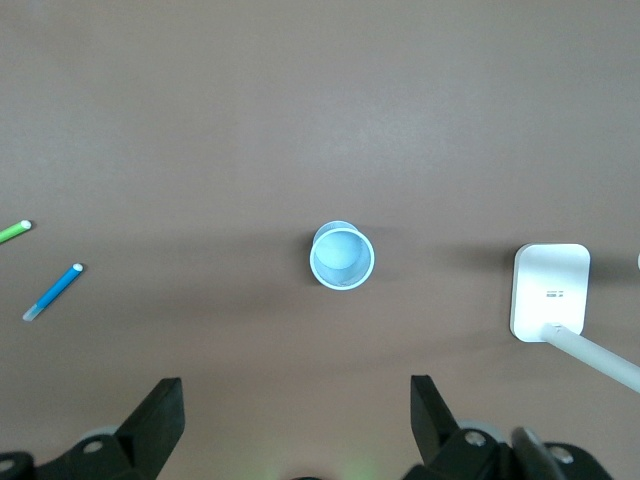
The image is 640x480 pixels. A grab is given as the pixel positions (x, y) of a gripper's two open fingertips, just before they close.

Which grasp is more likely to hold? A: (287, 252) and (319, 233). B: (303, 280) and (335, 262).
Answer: B

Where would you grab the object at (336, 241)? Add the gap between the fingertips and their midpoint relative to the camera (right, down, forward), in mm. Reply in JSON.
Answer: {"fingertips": [[332, 258], [376, 244]], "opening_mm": 67, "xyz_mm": [47, 14, 565]}

